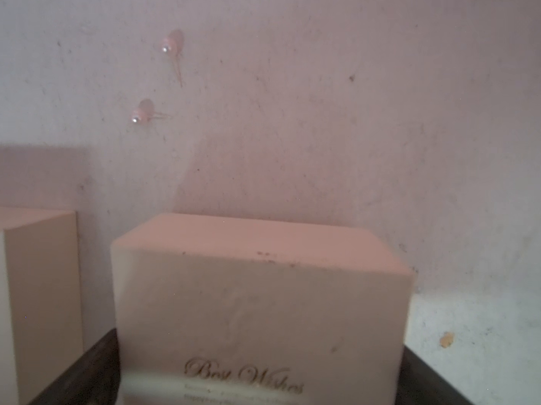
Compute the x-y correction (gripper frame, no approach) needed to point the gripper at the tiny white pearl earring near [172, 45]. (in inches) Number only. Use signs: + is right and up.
[-1.3, 3.7]
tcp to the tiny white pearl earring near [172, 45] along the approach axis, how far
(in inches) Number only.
2.4
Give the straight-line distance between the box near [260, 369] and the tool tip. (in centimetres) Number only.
1.6
